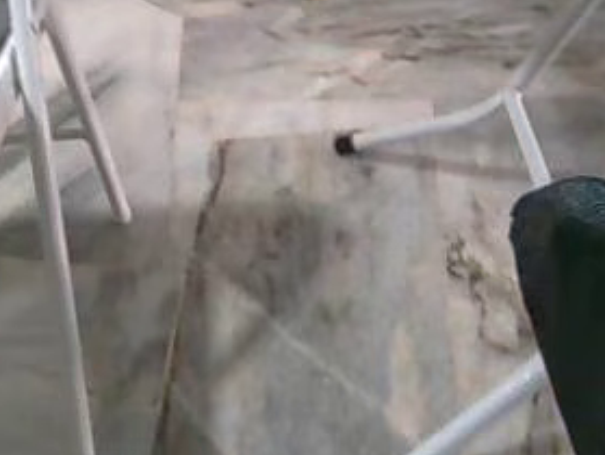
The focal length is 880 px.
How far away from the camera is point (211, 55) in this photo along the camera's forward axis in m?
1.447

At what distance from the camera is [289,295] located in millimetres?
1083

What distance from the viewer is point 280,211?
1.182 metres

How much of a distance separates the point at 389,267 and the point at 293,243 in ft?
0.403

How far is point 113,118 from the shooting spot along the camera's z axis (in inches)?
53.03

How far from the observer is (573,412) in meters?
0.098

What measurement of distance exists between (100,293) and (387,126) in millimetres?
481

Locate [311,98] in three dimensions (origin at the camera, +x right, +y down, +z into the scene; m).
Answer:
(0.011, -0.196, 1.347)

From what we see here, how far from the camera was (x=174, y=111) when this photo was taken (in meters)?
1.346

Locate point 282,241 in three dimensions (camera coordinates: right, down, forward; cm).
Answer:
(-2.8, 1.8, 114.5)

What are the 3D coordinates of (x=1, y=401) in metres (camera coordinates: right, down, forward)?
(-0.348, 0.203, 0.992)

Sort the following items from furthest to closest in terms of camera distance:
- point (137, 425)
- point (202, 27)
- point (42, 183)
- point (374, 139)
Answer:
point (202, 27) → point (374, 139) → point (137, 425) → point (42, 183)

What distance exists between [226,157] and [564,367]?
118.0 cm

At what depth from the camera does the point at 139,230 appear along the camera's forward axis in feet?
3.845

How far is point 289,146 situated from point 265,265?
0.743 ft

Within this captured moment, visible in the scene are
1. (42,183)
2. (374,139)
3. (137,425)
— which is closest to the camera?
(42,183)

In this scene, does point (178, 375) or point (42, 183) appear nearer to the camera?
point (42, 183)

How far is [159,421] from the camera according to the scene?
969mm

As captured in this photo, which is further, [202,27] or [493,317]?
[202,27]

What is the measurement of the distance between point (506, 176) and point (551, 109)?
164mm

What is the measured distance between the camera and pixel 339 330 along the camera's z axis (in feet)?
3.441

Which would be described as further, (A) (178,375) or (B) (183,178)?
(B) (183,178)

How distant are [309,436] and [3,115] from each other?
1.541ft
